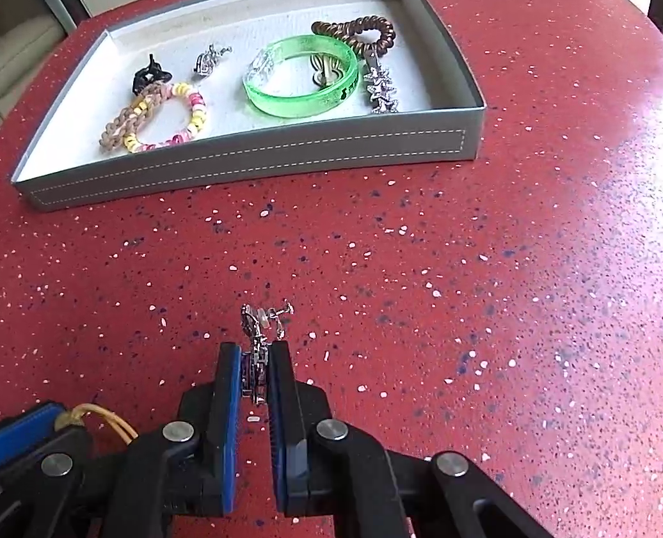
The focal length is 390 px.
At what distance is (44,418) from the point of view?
12.5 centimetres

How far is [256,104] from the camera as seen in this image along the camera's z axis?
22.9 cm

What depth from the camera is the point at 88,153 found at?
9.60 inches

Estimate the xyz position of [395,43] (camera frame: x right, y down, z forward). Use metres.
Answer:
(0.055, -0.163, 0.254)

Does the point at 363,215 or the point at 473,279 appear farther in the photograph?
the point at 363,215

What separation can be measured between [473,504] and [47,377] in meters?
0.21

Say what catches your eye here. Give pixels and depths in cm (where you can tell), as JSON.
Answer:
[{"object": "beaded bracelet", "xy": [159, 120]}, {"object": "silver charm", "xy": [211, 59], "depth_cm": 25.9}, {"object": "green bangle", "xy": [301, 85]}, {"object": "brown spiral hair tie", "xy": [357, 34]}, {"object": "small silver earring", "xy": [261, 325], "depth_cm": 13.5}, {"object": "grey jewelry tray", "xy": [261, 155], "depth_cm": 19.2}]

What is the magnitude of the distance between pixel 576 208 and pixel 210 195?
20.3cm

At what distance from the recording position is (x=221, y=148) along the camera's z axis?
184mm

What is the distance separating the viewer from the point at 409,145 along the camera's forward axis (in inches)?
7.46

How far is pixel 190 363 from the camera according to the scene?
165 mm

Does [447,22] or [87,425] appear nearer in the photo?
[87,425]

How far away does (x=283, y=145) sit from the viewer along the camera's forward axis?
187mm

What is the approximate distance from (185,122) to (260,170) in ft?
0.26

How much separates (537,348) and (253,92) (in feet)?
0.68

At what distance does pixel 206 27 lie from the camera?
30.8 centimetres

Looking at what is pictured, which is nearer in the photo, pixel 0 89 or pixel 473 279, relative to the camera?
pixel 473 279

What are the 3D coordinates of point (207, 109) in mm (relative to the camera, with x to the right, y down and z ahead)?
(-81, -109, 242)
